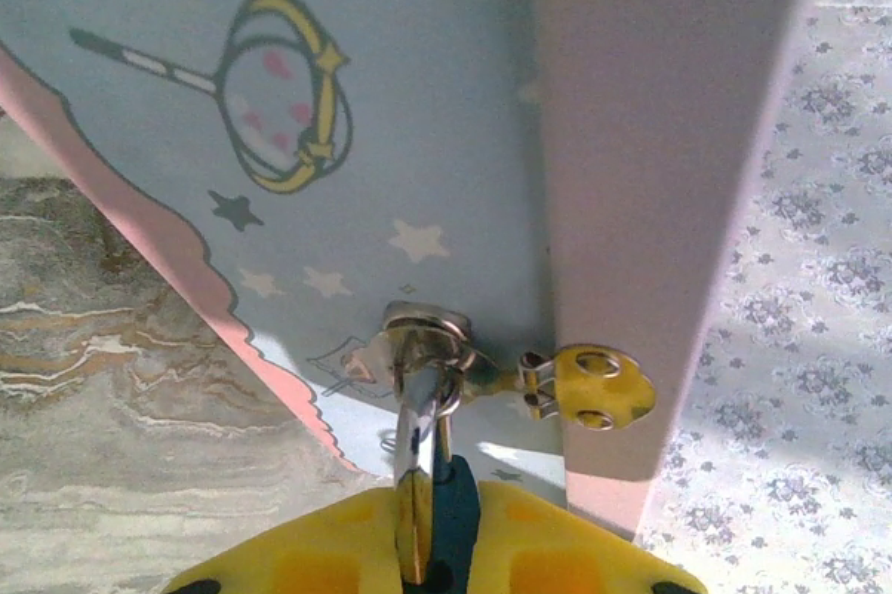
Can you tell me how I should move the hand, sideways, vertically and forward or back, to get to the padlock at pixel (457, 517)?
0.003 m to the right; 0.012 m up; 0.011 m back
